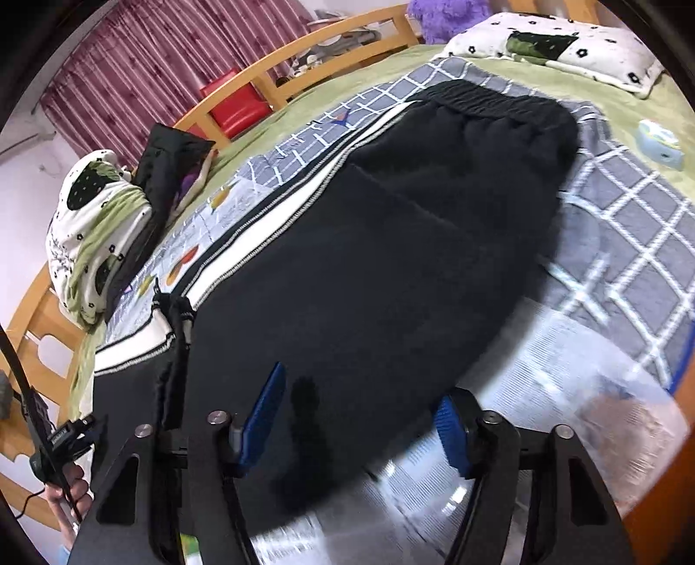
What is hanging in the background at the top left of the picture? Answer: It is a pinkish-purple curtain.
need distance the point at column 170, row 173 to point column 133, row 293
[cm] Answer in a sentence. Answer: The direct distance between the point at column 170, row 173 and point column 133, row 293 works out to 36.9 cm.
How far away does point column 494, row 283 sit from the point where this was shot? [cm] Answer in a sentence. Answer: Point column 494, row 283 appears at a camera distance of 10.8 cm.
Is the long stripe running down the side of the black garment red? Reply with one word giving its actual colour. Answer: White
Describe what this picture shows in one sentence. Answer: A black garment with a side stripe and an elastic waistband is spread over a bed with a grey and white checked cover, with gripper jaws in the foreground and a hand at the lower left.
